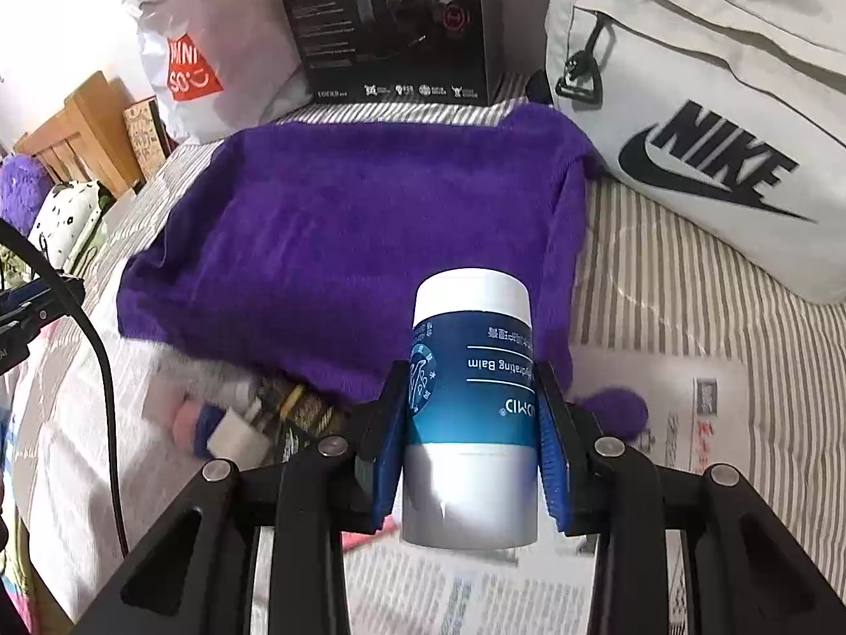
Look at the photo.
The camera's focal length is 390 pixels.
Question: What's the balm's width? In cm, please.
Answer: approximately 3.2 cm

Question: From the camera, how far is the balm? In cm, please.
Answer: approximately 8.6 cm

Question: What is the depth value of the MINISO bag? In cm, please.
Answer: approximately 24.3 cm

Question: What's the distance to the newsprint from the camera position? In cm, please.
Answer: approximately 13.6 cm

